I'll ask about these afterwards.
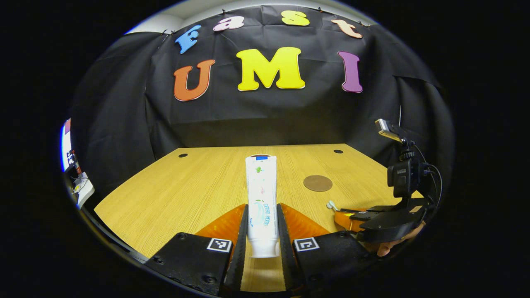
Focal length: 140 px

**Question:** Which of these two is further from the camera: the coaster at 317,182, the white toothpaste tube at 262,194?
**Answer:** The coaster.

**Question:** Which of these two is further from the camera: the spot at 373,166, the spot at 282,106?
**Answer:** The spot at 282,106.

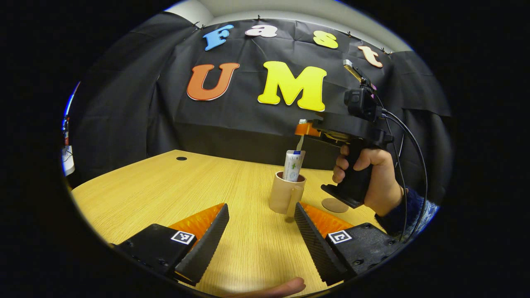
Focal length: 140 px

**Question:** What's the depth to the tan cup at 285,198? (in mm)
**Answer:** 262 millimetres.

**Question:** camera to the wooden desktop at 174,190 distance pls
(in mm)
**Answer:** 269 millimetres.

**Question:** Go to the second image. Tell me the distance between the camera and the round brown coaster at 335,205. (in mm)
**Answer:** 317 millimetres.

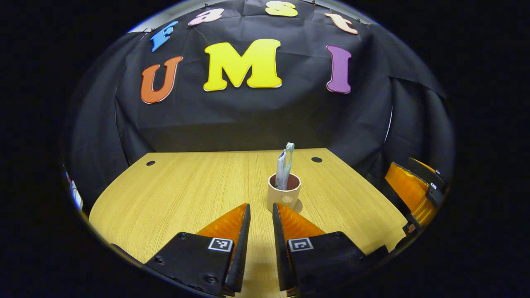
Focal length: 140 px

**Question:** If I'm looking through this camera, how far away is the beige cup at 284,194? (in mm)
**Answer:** 250 millimetres.

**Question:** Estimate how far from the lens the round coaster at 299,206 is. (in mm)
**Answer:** 311 millimetres.

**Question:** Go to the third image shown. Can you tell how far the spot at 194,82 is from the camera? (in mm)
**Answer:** 390 millimetres.

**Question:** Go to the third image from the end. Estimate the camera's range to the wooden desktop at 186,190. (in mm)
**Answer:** 330 millimetres.

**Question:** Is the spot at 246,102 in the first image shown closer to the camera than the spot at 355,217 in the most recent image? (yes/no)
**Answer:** No.

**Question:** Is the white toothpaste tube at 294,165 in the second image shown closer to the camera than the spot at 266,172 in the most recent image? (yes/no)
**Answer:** Yes.

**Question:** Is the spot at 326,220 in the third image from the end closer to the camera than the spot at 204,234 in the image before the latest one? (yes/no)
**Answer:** No.

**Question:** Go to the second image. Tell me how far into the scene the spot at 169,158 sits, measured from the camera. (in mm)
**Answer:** 486 millimetres.

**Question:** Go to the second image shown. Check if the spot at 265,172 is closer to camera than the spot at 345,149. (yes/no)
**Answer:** No.

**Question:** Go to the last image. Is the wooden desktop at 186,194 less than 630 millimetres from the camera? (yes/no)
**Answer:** Yes.

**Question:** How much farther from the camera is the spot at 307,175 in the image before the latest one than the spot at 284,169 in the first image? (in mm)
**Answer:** 105 millimetres.

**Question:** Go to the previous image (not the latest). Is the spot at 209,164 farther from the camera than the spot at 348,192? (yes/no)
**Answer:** Yes.

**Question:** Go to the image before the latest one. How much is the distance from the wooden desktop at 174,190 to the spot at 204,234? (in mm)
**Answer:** 268 millimetres.

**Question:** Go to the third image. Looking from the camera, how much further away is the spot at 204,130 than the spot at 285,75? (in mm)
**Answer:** 72 millimetres.

